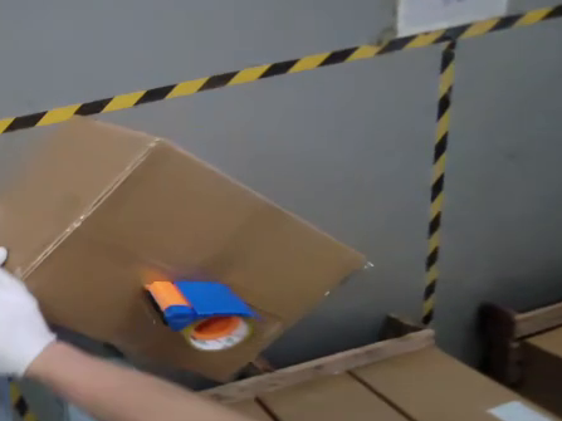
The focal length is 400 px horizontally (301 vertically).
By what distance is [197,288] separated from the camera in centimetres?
57.5

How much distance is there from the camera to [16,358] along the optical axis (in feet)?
1.286

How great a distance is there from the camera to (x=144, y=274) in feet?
1.757

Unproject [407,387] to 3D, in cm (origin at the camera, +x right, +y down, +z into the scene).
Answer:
(34.0, 75.6, 177.3)

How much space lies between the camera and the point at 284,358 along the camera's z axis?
6.140ft

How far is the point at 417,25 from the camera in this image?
123.7cm

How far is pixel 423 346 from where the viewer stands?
6.126 feet

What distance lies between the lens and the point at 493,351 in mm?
2492

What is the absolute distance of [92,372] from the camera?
39.0 centimetres

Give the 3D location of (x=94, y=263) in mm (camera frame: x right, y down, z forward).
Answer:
(-214, 98, 488)

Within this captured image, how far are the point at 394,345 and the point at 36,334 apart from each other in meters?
1.556

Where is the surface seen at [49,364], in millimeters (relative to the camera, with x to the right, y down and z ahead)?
(-226, 230, 396)

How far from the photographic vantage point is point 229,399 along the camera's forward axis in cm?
140.3
